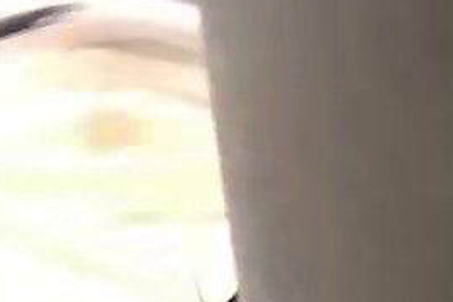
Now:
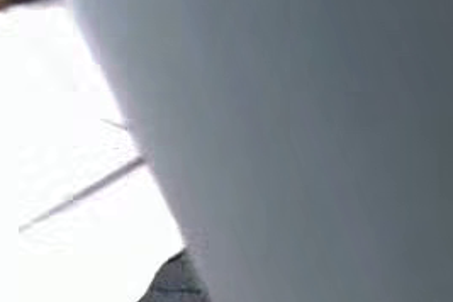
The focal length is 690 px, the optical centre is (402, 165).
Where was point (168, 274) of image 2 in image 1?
on the gripper
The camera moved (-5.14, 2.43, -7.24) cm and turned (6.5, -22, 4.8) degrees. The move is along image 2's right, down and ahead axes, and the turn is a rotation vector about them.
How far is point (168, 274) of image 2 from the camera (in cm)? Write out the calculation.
Match in image 1: it moves with the camera, so can't triangulate
Depth ≈ 7.8 cm
